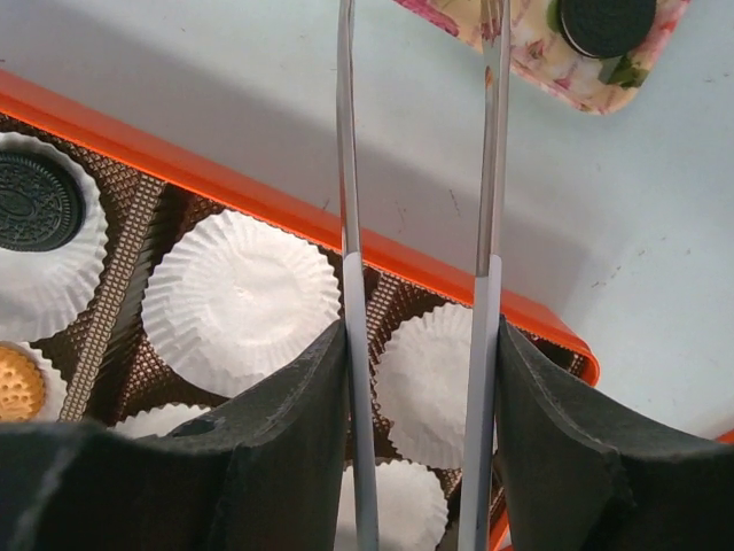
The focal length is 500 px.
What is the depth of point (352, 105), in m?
0.237
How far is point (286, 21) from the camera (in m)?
0.227
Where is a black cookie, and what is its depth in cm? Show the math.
Pixel: (17, 192)
Edges: (20, 152), (20, 250)
Span in pixels = 250 - 152 = 98 px
Actual span ≈ 4.4 cm
Distance = focal length · actual span / span in pixels = 500 · 4.4 / 98 = 22.4 cm
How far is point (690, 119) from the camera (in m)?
0.264
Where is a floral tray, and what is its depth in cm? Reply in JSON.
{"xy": [594, 83], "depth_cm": 24.9}
